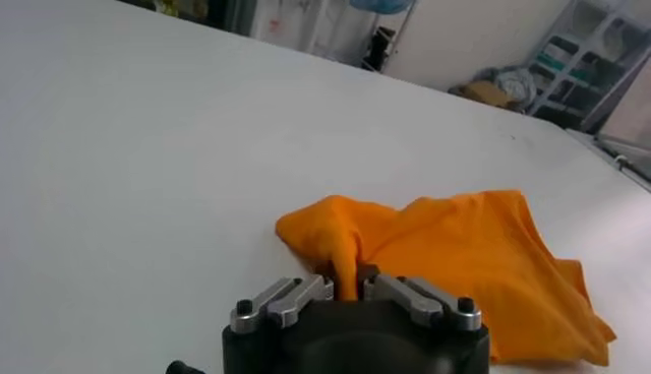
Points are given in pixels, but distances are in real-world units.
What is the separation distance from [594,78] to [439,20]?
1.43m

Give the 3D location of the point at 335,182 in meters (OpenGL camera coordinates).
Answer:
(0.009, 0.010, -0.324)

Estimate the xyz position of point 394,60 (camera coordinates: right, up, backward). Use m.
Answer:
(0.431, 0.832, -2.112)

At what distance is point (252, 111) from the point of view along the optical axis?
36.9 cm

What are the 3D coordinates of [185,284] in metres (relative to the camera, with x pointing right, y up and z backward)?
(-0.082, -0.053, -0.195)

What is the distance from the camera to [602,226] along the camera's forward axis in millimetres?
493

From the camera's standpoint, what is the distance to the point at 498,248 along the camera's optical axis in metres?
0.29

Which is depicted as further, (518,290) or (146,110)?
(146,110)

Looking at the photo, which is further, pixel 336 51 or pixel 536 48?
pixel 536 48

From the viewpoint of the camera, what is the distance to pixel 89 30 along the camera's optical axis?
370mm

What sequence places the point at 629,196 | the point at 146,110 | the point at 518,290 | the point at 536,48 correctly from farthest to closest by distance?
1. the point at 536,48
2. the point at 629,196
3. the point at 146,110
4. the point at 518,290

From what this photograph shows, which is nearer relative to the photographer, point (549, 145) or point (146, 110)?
point (146, 110)

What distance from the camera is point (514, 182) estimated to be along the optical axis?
0.49m

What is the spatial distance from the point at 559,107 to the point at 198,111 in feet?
9.98

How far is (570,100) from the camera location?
258.0cm

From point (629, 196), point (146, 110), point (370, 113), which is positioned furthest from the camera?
point (629, 196)

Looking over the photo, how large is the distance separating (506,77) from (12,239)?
279.1cm

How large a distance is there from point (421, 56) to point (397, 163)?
2016mm

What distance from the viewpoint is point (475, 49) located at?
7.342 ft

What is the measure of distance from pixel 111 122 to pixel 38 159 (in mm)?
65

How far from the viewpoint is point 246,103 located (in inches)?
14.85

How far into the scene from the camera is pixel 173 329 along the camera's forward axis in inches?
6.83

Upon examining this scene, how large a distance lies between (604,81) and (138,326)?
11.156 feet
